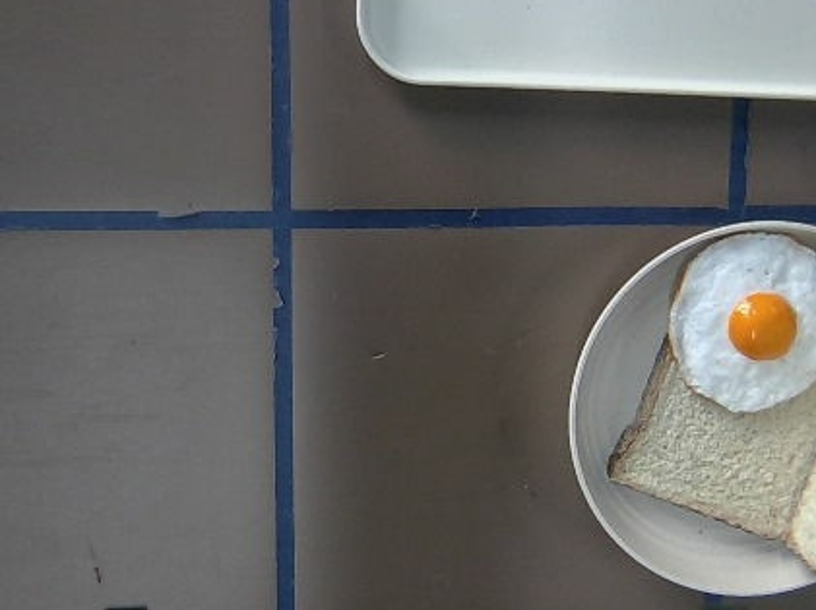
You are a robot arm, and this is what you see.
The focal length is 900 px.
For the orange yolk to be centred across the width of the image, it must move to the left.
The vertical direction in the picture that takes the orange yolk to the bread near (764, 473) is down.
